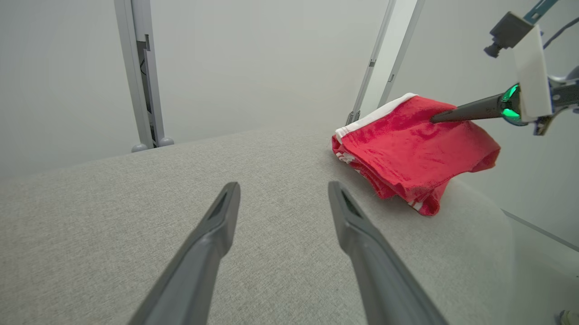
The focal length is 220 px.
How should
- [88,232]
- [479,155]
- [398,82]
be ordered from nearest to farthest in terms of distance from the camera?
1. [88,232]
2. [479,155]
3. [398,82]

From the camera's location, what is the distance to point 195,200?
0.25 m

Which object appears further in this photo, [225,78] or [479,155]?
[225,78]

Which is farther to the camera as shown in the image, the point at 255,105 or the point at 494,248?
the point at 255,105

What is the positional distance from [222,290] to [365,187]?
0.795 ft

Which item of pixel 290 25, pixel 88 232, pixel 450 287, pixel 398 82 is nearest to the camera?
pixel 88 232

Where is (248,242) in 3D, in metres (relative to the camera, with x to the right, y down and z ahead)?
(-0.040, 0.070, 0.214)

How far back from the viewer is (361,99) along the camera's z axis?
118.2cm

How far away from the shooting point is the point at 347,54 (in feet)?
3.12

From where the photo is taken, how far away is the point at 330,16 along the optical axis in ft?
2.60

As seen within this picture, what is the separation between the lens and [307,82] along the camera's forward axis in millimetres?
888

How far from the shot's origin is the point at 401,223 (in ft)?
0.94

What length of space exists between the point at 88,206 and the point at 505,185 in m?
1.25

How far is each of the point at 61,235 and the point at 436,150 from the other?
0.42 m

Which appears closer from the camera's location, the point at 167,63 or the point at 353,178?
the point at 353,178

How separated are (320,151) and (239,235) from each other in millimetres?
244

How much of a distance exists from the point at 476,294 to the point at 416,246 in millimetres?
71

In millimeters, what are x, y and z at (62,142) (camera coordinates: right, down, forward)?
(-493, -60, 460)

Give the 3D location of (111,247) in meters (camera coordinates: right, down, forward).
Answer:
(-0.154, 0.067, 0.186)

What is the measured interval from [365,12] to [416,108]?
2.665 feet

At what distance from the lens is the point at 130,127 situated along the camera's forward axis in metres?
0.55

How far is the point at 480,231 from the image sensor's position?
1.015ft

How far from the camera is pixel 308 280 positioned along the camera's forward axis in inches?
7.59
